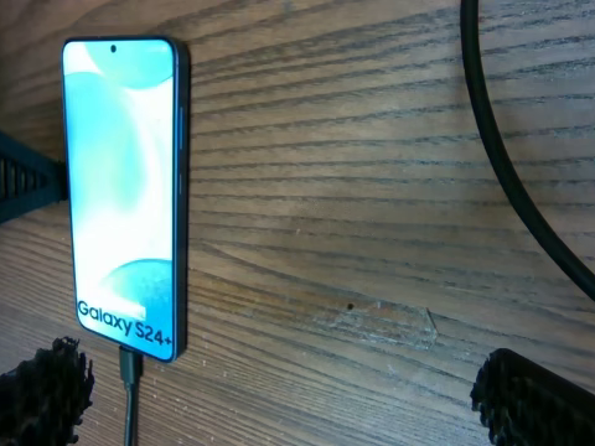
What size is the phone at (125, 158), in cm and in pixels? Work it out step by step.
Physical span ≈ 15.4 cm
Opposite edges: (125, 37), (125, 345)
Span in the image = 345 - 37 = 308 px
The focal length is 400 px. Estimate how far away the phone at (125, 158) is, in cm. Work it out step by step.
Distance from the camera = focal length · physical span / span in the image = 400 · 15.4 / 308 = 20.0 cm
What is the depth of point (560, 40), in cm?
12.0
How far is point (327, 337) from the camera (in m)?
0.174
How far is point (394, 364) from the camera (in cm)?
16.3
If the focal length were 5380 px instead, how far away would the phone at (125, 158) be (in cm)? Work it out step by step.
Distance from the camera = focal length · physical span / span in the image = 5380 · 15.4 / 308 = 269.0 cm
